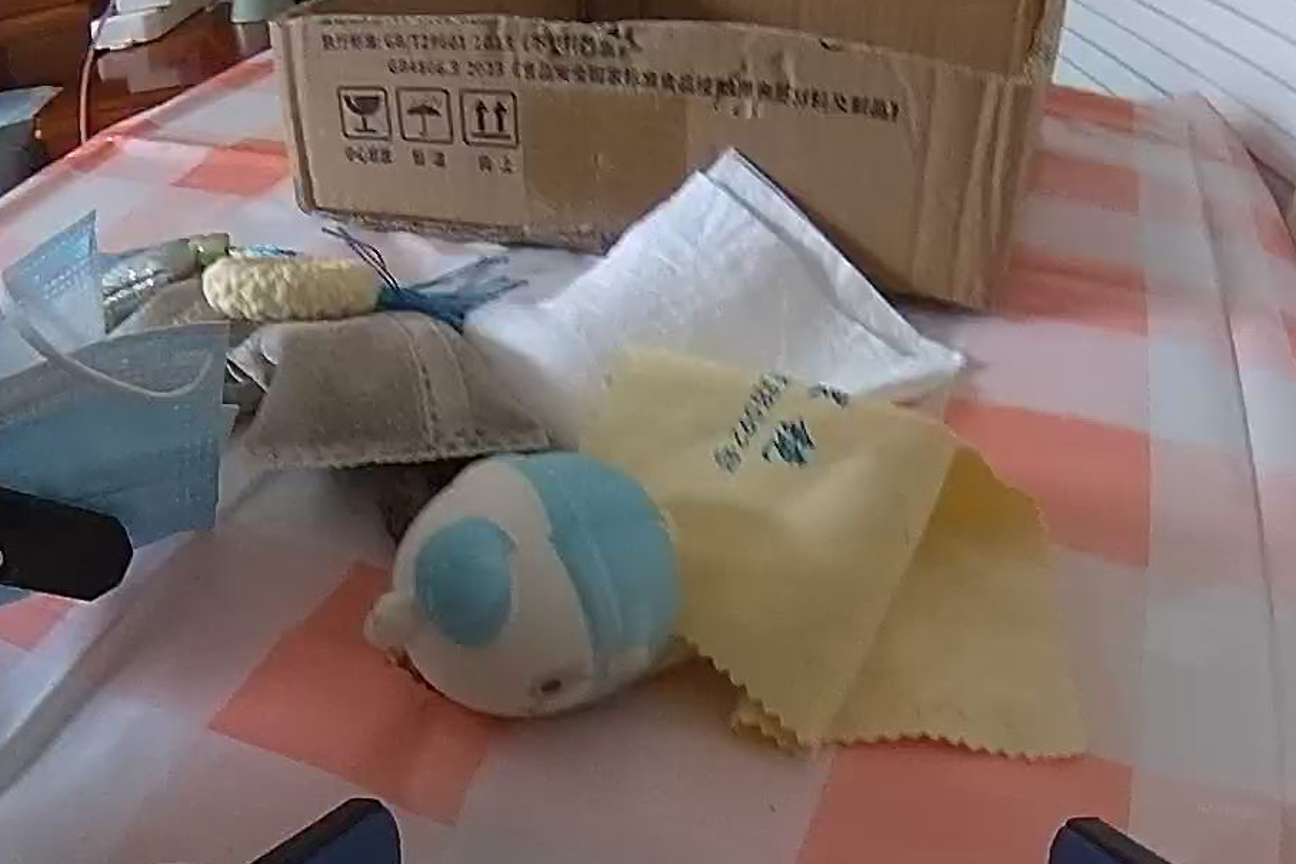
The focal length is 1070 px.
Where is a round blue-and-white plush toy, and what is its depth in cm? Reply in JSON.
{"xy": [535, 594], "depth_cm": 16.6}
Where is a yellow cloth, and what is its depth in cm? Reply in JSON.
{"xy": [869, 581], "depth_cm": 19.2}
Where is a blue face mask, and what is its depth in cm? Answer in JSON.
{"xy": [12, 389], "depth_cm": 16.1}
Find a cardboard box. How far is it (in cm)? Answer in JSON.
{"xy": [535, 92], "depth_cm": 30.2}
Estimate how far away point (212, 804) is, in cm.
17.2
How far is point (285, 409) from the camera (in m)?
0.217
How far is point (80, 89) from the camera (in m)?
0.689
